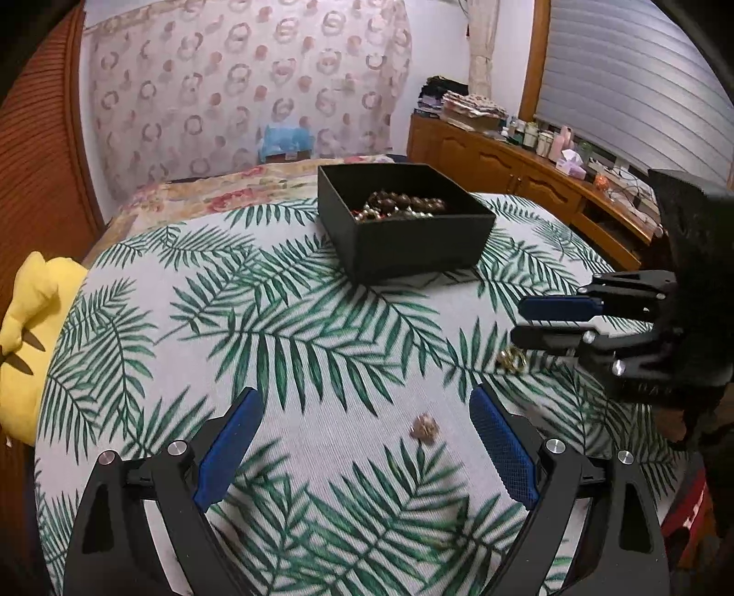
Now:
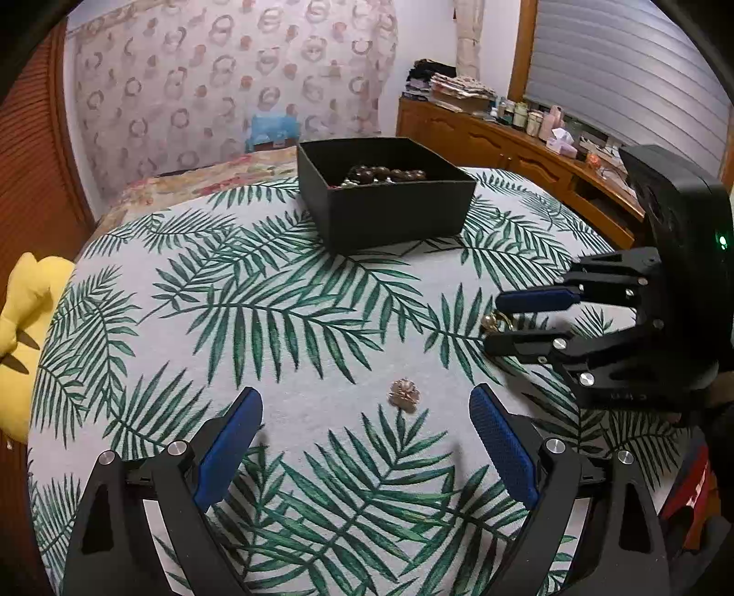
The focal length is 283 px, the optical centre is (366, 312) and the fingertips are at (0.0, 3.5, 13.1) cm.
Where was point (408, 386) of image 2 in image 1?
[430, 422]
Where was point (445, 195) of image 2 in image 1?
[466, 229]
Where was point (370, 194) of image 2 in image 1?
[395, 227]
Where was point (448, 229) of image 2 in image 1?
[466, 261]
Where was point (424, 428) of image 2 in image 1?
[442, 460]
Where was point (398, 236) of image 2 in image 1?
[418, 268]
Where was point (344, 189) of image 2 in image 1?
[370, 221]
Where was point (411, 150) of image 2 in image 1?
[431, 178]
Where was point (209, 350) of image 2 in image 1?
[232, 377]
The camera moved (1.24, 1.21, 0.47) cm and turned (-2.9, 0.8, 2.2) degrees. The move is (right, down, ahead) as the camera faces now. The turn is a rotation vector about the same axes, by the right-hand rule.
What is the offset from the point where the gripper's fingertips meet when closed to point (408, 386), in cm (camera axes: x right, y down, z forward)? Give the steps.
Same point in image 1: (430, 422)
Lens distortion: too large to triangulate
Depth ≈ 13.6 cm
Right of the camera ≈ 2.1 cm
Down from the camera ≈ 3.7 cm
From the fingertips = (right, down, depth) − fingertips = (2.1, 3.7, 13.6) − (0.0, 3.5, 13.1) = (2.1, 0.2, 0.5) cm
Between the fingers? maybe
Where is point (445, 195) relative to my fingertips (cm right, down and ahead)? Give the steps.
Same point in image 1: (466, 229)
Lens distortion: small
Corrected for the turn = (466, 229) rotated by (2.9, -0.8, -2.2) degrees = (460, 210)
Parallax in x = 460 − 445 = 15 px
Pixels from centre = 460 − 366 = 94 px
Depth = (focal length × move right − pixels from centre × move ahead) ÷ parallax = (283 × 1.24 − 94 × 0.47) ÷ 15 = (350.92 − 44.18) ÷ 15 = 306.74 ÷ 15 = 20.4 cm
Right of the camera ≈ 6.3 cm
Down from the camera ≈ -9.3 cm
From the fingertips = (right, down, depth) − fingertips = (6.3, -9.3, 20.4) − (0.0, 3.5, 13.1) = (6.3, -12.8, 7.3) cm
Between the fingers? no
